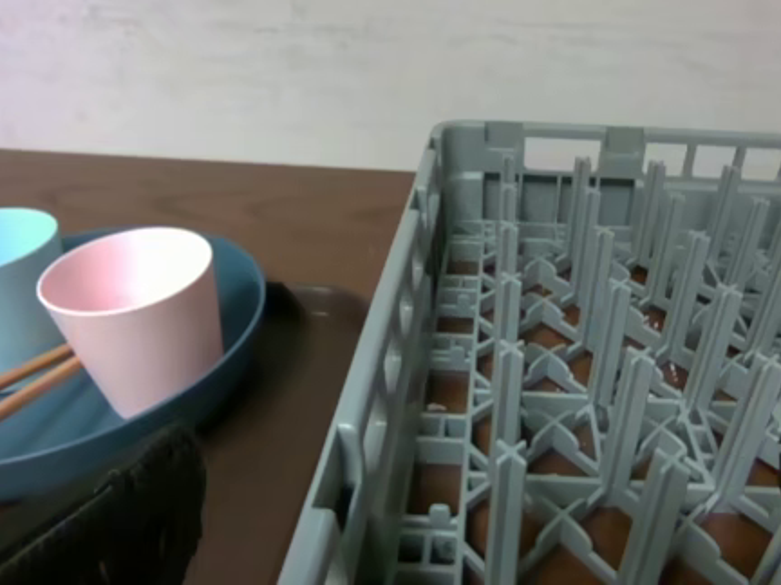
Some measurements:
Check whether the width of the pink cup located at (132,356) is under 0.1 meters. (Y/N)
Y.
